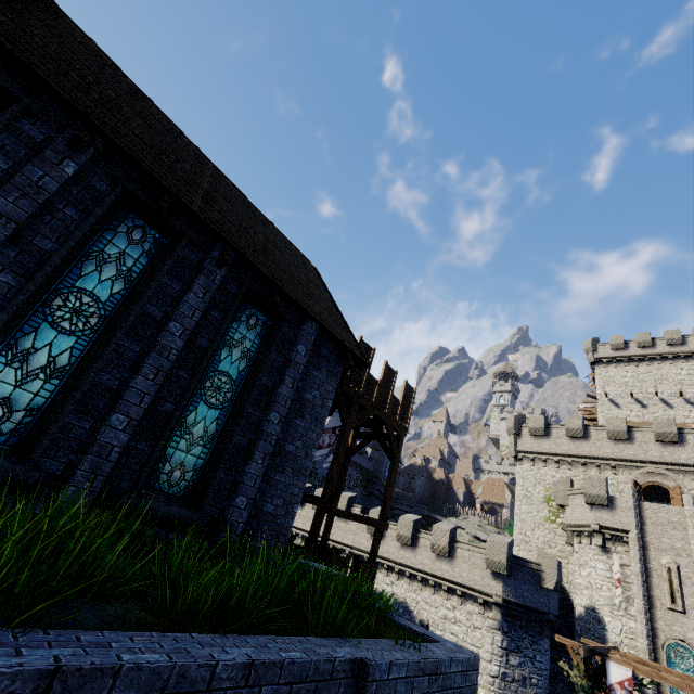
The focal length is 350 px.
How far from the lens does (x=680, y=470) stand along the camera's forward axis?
25.7 meters

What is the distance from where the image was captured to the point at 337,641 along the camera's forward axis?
4.20 metres

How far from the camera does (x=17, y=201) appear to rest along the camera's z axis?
528 cm

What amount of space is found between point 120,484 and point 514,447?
3444 cm

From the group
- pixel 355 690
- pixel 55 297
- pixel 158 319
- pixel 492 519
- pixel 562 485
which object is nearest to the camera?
pixel 355 690

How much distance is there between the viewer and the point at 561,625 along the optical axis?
81.5ft

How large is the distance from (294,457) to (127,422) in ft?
14.2

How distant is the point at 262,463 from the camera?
8.01 metres

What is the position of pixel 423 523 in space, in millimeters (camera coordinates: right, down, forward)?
(13914, 32072, 63156)

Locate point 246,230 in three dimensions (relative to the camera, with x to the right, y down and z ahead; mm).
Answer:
(-2667, -3100, 9227)

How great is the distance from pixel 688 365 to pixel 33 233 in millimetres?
53031

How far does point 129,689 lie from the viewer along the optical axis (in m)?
2.29

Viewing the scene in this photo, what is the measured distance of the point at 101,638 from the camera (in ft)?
8.21

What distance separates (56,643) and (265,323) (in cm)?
725

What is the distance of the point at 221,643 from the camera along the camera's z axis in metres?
3.07

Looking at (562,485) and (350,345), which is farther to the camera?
(562,485)

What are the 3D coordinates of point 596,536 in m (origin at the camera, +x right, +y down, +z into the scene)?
(17.23, 13.04, 23.92)

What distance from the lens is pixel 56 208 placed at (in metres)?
5.82

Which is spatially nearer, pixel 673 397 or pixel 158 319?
pixel 158 319

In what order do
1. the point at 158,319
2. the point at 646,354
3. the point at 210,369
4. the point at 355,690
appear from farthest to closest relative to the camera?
1. the point at 646,354
2. the point at 210,369
3. the point at 158,319
4. the point at 355,690

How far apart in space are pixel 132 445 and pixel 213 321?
9.48ft

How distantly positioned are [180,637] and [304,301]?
7.69 m

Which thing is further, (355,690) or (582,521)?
(582,521)
